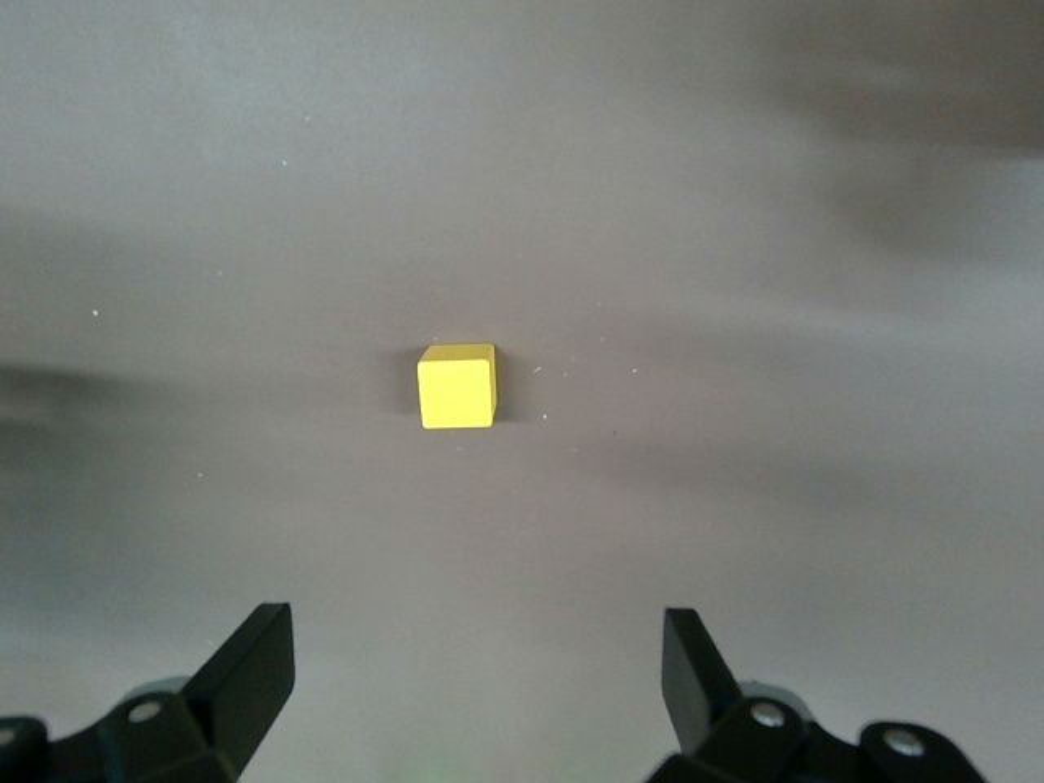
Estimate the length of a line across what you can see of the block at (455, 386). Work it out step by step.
Physical size ≈ 5.3 cm
Edges: (418, 386), (496, 386)
Apparent size = 496 - 418 = 78 px
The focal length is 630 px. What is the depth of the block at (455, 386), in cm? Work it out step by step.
Depth = focal length × physical size / apparent size = 630 × 5.3 / 78 = 42.8 cm
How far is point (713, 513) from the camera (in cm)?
51.5
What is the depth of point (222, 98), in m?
0.426
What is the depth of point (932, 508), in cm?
50.8
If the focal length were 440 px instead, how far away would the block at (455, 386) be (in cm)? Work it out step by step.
Depth = focal length × physical size / apparent size = 440 × 5.3 / 78 = 29.9 cm
